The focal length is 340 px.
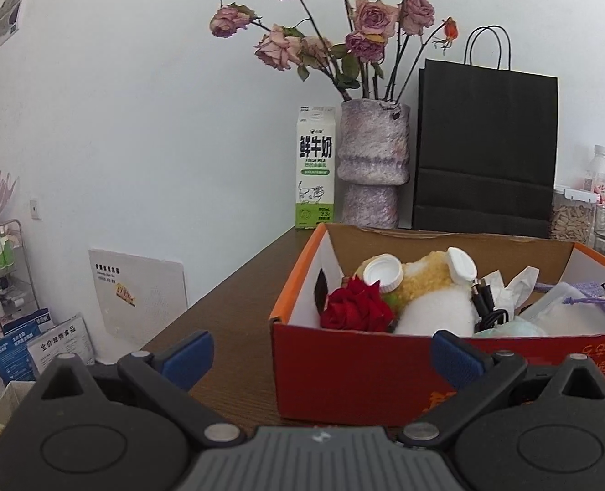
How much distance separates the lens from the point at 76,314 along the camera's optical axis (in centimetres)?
114.1

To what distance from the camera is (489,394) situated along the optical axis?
0.068 m

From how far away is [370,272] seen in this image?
257 millimetres

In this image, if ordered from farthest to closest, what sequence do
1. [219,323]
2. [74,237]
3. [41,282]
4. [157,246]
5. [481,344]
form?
[41,282] > [74,237] > [157,246] > [219,323] > [481,344]

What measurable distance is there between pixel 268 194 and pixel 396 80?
1.213 feet

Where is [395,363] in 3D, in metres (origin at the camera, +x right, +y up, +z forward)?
(0.047, -0.060, 0.161)

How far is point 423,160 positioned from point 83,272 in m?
1.146

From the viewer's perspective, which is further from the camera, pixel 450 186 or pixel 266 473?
pixel 450 186

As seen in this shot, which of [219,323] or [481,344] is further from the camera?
[219,323]

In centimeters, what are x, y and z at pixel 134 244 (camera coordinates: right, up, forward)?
(-50.2, 0.4, 92.9)

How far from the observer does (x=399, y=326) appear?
0.214 m

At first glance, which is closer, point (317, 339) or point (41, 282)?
point (317, 339)

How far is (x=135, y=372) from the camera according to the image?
0.081 m

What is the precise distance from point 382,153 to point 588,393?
0.524 meters

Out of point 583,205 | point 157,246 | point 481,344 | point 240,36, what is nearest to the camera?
point 481,344

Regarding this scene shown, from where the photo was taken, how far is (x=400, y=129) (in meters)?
0.544

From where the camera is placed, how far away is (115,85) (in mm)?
805

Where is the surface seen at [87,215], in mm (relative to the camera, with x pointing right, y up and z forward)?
(-713, 100, 966)

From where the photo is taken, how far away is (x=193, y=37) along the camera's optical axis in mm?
701

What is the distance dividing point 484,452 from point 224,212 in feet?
2.620

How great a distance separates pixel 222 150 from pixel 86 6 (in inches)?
31.88

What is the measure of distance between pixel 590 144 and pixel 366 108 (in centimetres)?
50.3

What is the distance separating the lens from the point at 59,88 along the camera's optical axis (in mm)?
877
